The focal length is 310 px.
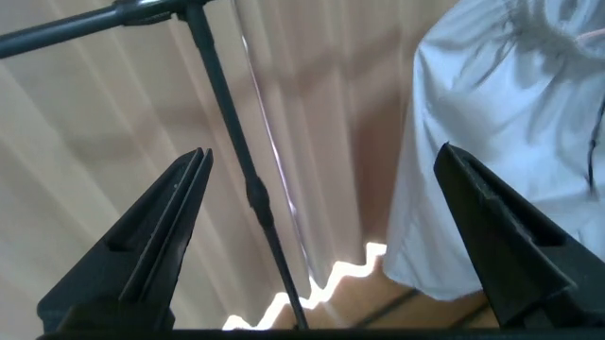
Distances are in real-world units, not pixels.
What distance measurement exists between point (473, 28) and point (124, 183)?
2.231 ft

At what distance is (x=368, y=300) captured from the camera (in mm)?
1113

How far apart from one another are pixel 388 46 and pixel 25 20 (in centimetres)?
68.2

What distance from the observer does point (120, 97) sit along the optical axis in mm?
557

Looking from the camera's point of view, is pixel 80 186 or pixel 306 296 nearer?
pixel 80 186

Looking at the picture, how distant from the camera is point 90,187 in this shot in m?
0.62

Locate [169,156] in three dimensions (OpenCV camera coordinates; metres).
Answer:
(-0.282, -0.027, 0.664)

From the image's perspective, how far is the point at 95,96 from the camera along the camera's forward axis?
1.761ft

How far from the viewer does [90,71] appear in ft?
1.68

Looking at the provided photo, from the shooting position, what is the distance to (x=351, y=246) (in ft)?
3.61

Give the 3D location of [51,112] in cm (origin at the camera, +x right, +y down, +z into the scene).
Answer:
(-42.7, -9.6, 52.2)

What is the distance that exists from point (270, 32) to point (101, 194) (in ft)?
1.58

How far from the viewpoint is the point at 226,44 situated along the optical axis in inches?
22.50

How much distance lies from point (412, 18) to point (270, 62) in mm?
365

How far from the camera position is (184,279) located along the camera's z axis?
88.3 cm

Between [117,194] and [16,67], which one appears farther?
[117,194]

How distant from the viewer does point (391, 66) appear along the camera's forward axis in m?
0.76

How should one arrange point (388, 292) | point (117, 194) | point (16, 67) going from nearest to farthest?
point (16, 67)
point (117, 194)
point (388, 292)

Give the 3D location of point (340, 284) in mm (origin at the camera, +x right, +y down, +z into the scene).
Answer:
(161, 450, 1174)

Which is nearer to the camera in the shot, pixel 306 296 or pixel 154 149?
pixel 154 149

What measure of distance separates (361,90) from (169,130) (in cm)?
46.0

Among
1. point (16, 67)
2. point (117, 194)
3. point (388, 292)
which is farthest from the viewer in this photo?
point (388, 292)

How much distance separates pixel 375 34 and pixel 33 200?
0.79 metres
